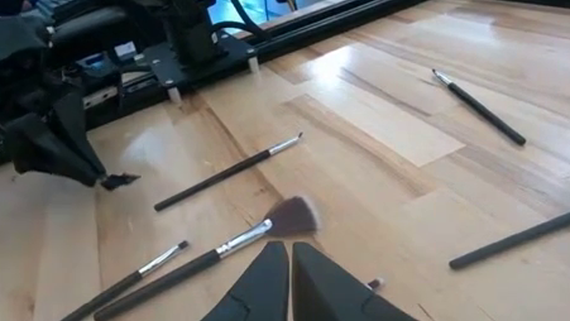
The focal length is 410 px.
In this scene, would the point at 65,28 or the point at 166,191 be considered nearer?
the point at 166,191

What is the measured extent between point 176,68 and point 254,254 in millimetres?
341

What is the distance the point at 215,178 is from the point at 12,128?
16.8 cm

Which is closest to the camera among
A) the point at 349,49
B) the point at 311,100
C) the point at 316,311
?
the point at 316,311

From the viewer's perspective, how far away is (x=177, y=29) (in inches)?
19.33

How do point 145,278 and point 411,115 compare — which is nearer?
point 145,278

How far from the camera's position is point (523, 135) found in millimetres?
300

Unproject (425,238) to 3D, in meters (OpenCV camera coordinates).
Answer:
(0.079, 0.045, 0.238)

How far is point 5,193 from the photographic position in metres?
0.388

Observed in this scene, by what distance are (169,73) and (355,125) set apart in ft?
0.865

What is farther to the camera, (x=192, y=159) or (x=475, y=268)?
(x=192, y=159)

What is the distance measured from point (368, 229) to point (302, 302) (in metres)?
0.172

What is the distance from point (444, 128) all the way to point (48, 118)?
12.88 inches

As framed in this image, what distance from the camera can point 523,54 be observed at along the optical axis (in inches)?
15.79

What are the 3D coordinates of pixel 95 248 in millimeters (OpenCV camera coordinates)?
(-140, 65, 288)

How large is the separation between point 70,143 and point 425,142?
0.289 m

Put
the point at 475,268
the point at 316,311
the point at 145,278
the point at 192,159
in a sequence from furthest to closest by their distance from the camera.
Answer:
the point at 192,159
the point at 145,278
the point at 475,268
the point at 316,311

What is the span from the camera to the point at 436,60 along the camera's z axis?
43.2cm

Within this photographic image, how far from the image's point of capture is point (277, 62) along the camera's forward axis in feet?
1.728

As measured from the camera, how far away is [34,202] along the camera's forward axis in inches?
14.24

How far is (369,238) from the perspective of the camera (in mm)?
246

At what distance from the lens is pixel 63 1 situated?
81.8 cm

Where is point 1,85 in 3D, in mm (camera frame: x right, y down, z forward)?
(-220, -59, 304)
